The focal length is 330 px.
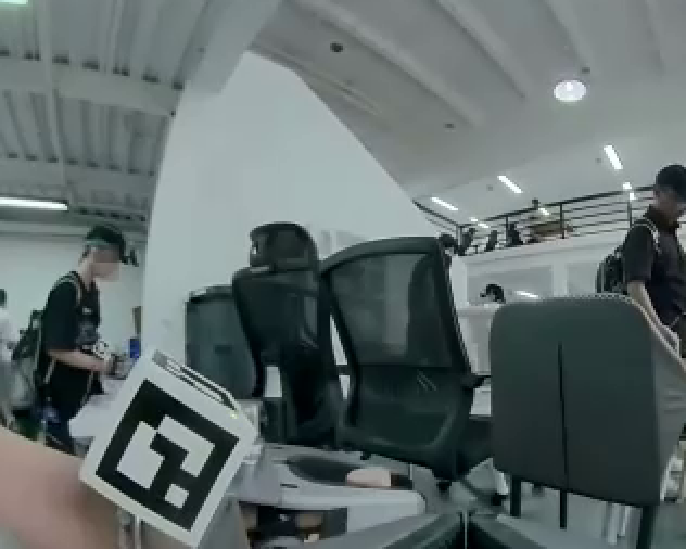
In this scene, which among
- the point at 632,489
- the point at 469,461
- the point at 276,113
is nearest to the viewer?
the point at 632,489

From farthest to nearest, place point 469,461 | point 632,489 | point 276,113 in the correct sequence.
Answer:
point 276,113
point 469,461
point 632,489

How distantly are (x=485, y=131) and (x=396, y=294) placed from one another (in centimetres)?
673.5

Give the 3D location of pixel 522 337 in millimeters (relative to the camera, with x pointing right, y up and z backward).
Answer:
(336, -114, -552)

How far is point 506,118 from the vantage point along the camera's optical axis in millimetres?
5862

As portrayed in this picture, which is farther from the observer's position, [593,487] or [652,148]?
[652,148]

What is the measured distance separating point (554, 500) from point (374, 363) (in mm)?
1148

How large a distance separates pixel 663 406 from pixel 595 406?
0.400ft

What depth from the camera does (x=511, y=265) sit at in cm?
575.3

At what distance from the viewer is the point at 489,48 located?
184.99 inches

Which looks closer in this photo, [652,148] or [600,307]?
[600,307]

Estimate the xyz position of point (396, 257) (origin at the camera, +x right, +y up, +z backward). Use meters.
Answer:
(0.126, 0.044, -0.807)

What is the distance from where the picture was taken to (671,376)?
338mm

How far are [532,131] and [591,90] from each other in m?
1.342

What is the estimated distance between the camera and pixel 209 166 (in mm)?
2330

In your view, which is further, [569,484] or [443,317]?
[443,317]

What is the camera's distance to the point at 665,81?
353.8cm

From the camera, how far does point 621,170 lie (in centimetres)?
449.6

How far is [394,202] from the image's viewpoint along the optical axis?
3.954 m

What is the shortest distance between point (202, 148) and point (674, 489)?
3371mm

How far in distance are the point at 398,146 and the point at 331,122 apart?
396.4cm

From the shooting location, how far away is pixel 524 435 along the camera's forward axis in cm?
55.6

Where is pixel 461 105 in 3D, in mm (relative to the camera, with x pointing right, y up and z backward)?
(2050, 3395, -6005)
